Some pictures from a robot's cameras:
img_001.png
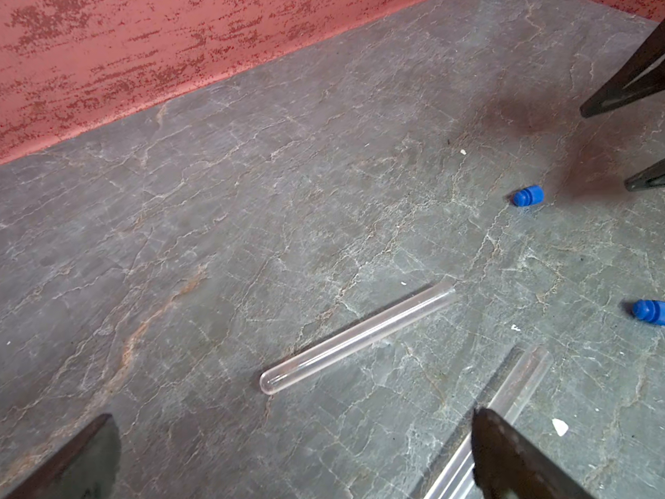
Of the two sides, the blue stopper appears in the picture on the right.
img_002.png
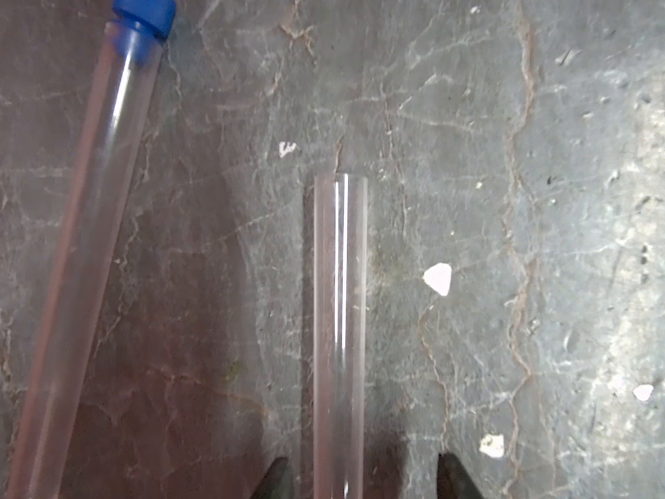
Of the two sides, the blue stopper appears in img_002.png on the left.
